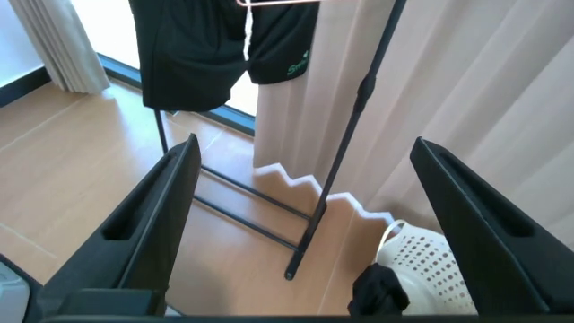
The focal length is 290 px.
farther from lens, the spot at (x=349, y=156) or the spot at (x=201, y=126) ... The spot at (x=201, y=126).
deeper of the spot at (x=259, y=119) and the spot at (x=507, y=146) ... The spot at (x=259, y=119).
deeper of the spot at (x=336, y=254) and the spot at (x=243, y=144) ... The spot at (x=243, y=144).
